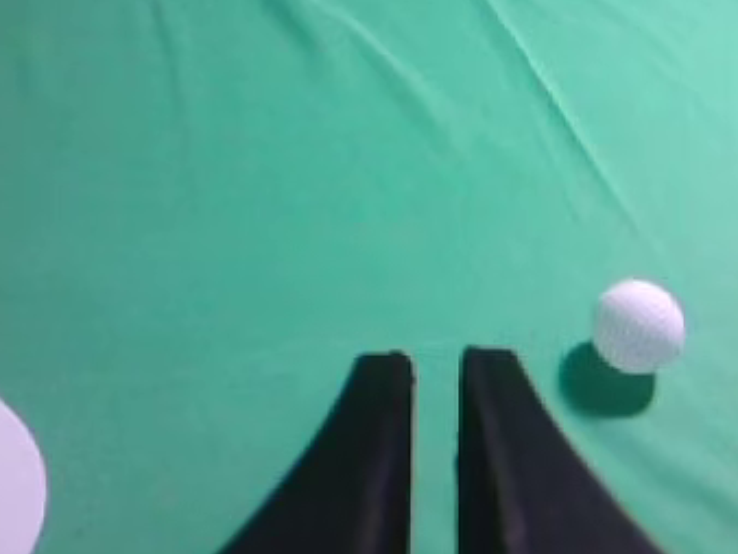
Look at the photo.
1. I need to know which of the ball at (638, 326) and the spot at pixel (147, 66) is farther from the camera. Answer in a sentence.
Looking at the ball at (638, 326) and the spot at pixel (147, 66), the one further back is the spot at pixel (147, 66).
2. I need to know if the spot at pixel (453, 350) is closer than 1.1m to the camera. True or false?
true
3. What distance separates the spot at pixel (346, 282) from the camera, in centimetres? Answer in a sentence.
Seen from the camera, the spot at pixel (346, 282) lies at a depth of 49.8cm.
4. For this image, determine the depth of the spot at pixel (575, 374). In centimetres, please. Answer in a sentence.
From where the picture was taken, the spot at pixel (575, 374) is about 47.4cm away.
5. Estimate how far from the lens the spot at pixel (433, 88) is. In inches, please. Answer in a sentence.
The distance from the camera to the spot at pixel (433, 88) is 24.7in.
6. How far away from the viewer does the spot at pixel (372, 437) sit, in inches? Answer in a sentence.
The depth of the spot at pixel (372, 437) is 3.9in.
